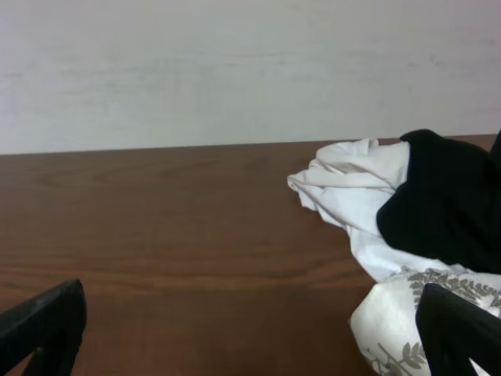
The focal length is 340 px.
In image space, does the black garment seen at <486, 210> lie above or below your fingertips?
Above
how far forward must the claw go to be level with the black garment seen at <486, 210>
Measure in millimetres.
212 mm
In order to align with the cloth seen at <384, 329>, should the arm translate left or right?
Right
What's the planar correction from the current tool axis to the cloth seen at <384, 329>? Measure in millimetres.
Right by 93 mm and down by 117 mm
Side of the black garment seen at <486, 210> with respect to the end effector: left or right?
Right
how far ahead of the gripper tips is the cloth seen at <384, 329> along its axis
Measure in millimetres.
101 mm
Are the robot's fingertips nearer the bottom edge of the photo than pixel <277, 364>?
No
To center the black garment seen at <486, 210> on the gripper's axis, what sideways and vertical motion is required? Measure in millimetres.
Right by 224 mm and down by 83 mm
